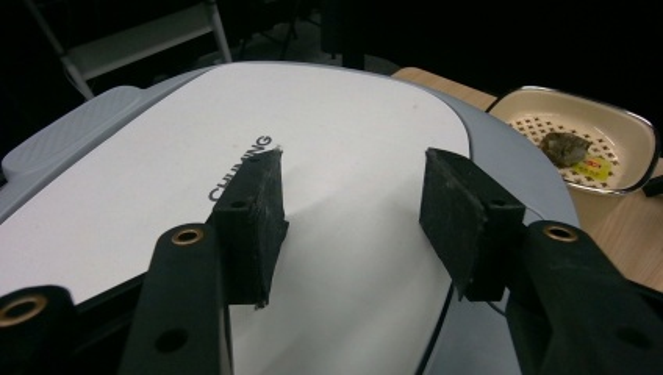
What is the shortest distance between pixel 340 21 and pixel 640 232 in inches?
55.84

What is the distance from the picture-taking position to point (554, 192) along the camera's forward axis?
0.376 ft

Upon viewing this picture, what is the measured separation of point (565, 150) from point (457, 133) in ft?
0.801

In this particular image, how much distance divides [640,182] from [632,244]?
0.164 metres

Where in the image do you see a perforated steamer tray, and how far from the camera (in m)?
[621,135], 0.327 m

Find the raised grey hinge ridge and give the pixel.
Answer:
(71, 133)

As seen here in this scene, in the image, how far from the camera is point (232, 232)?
6.5cm

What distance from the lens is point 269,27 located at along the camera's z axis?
7.176 ft

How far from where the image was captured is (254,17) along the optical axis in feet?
6.976

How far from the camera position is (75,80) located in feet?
4.871

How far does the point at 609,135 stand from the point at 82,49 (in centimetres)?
192.6

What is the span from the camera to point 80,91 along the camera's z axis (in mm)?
1518

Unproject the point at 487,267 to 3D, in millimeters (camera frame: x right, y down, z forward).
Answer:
(31, 16, 66)

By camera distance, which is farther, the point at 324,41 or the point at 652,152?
the point at 324,41

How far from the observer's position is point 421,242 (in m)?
0.092

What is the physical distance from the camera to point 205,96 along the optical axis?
169 mm

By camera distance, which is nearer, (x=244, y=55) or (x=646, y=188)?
(x=646, y=188)

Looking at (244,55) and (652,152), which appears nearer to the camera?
(652,152)

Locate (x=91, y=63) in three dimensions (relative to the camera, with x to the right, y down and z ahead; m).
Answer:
(-1.104, -0.573, 1.553)
